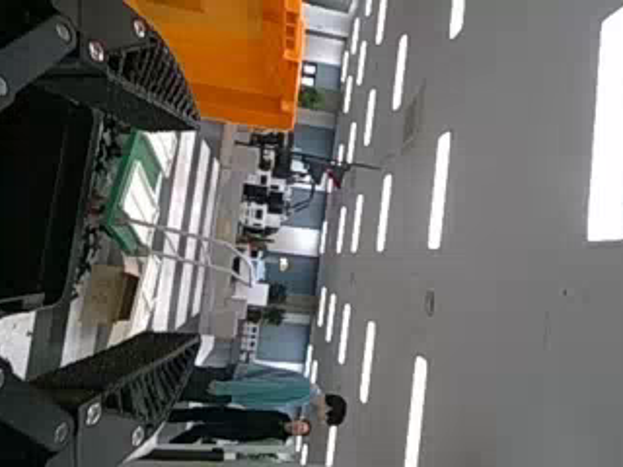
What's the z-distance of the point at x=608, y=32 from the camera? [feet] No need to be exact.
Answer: roughly 7 ft
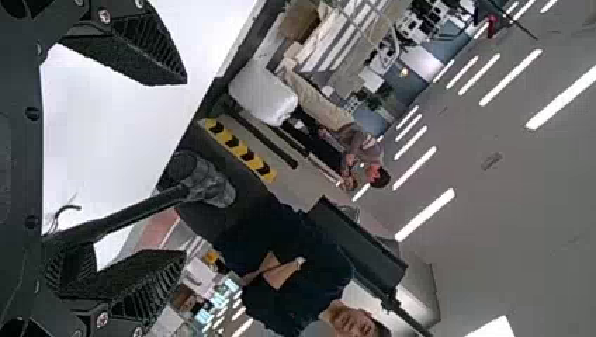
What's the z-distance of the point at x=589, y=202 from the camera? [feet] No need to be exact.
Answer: roughly 7 ft
